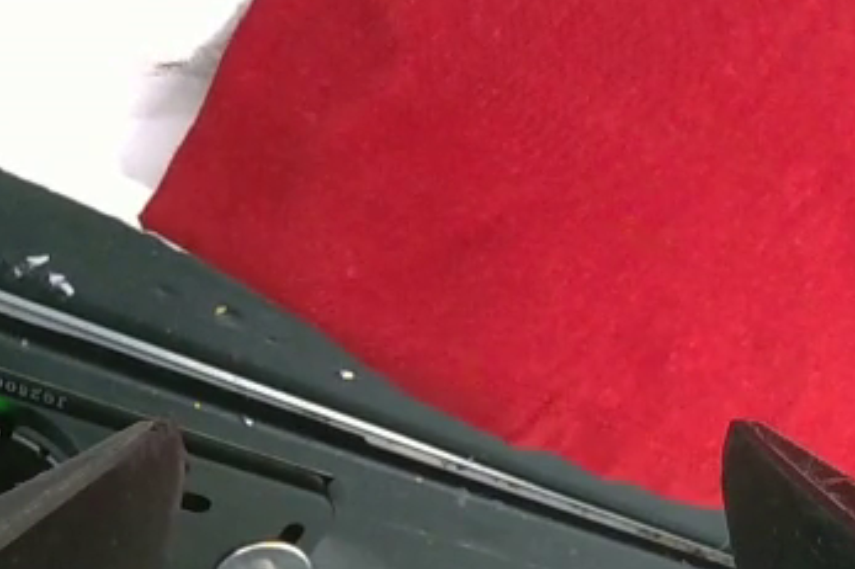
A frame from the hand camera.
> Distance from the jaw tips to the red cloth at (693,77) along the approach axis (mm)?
130
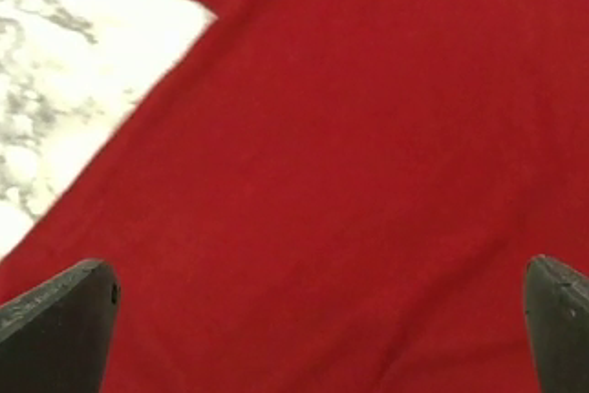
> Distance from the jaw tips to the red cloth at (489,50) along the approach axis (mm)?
286
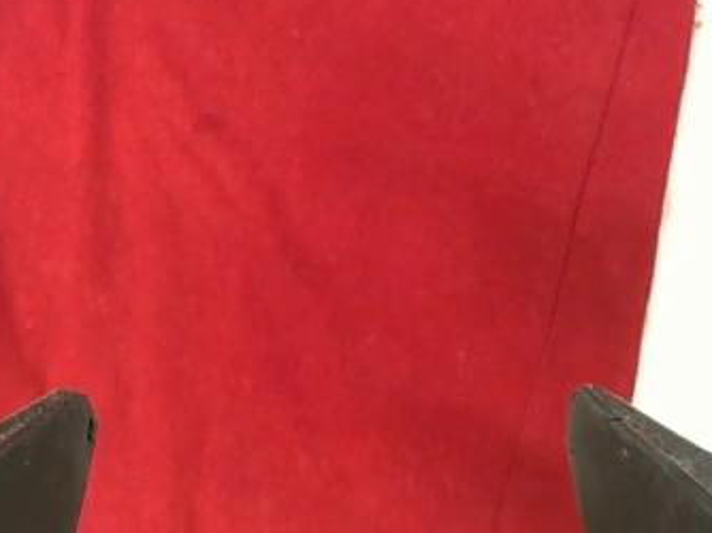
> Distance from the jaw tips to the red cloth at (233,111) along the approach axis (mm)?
130
